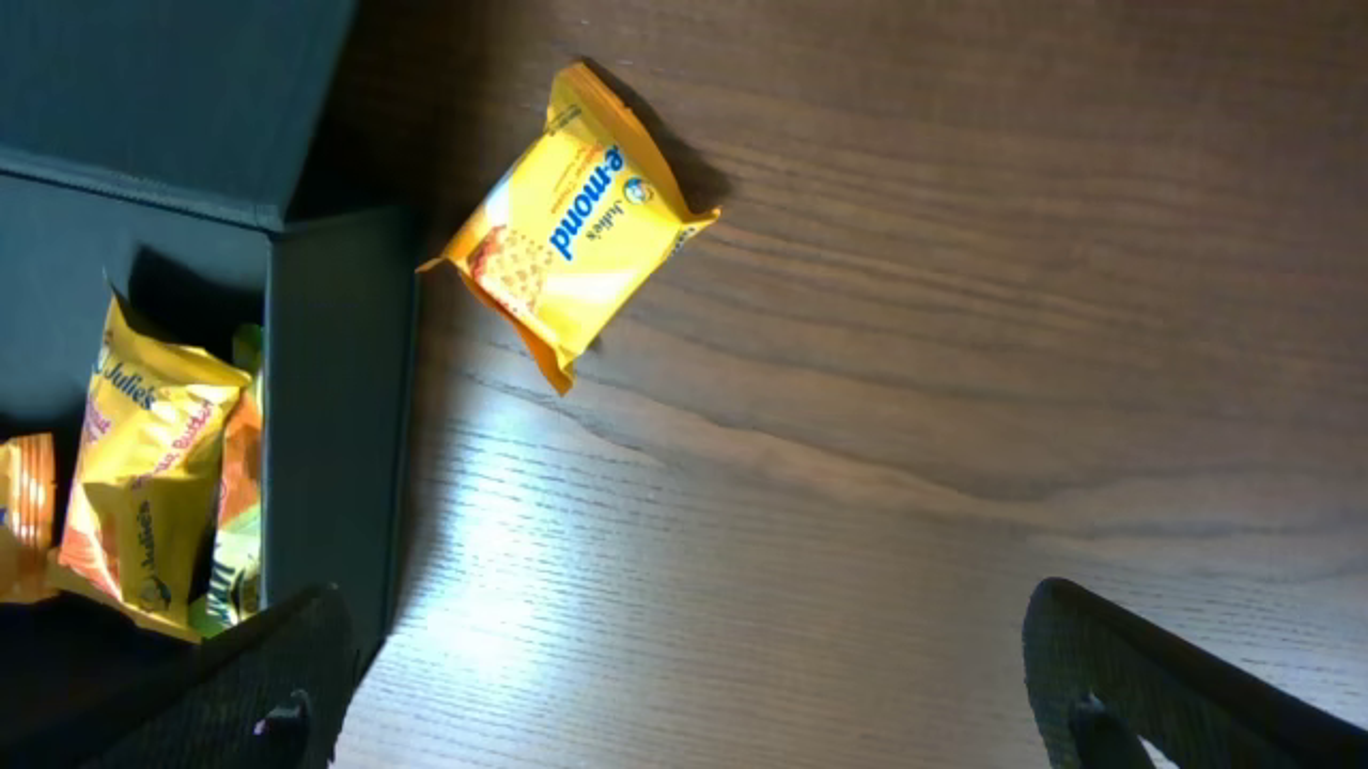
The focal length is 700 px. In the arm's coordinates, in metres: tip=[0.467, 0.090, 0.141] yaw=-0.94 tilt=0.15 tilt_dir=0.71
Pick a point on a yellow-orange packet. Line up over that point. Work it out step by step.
Yellow-orange packet: pixel (163, 394)
Where the gripper would land: (685, 363)
Offset right in the picture ≈ -0.160 m
Offset up in the picture ≈ -0.002 m
Picture right, in the arm's axes = (cos(yaw), sin(yaw)) = (cos(-0.94), sin(-0.94)) = (0.590, -0.808)
Picture up, in the arm's axes = (-sin(yaw), cos(yaw)) = (0.808, 0.590)
Move = offset right · picture right + offset up · picture up = -0.160 · (0.590, -0.808) + (-0.002) · (0.808, 0.590) = (-0.096, 0.128) m
New position = tip + move = (0.467, 0.090) + (-0.096, 0.128) = (0.371, 0.218) m
Length of the move = √((-0.096)² + 0.128²) = 0.160 m
Lined up already (within 0.02 m)? 0.160 ≥ 0.02, so no
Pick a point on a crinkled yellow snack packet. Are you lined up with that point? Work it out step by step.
Crinkled yellow snack packet: pixel (582, 223)
Where the gripper would land: (685, 363)
Offset right in the picture ≈ -0.030 m
Offset up in the picture ≈ 0.049 m
Picture right, in the arm's axes = (cos(yaw), sin(yaw)) = (cos(-0.94), sin(-0.94)) = (0.590, -0.808)
Picture up, in the arm's axes = (-sin(yaw), cos(yaw)) = (0.808, 0.590)
Move = offset right · picture right + offset up · picture up = -0.030 · (0.590, -0.808) + 0.049 · (0.808, 0.590) = (0.022, 0.053) m
New position = tip + move = (0.467, 0.090) + (0.022, 0.053) = (0.489, 0.143) m
Length of the move = √(0.022² + 0.053²) = 0.057 m
Lined up (within 0.02 m)? 0.057 ≥ 0.02, so no
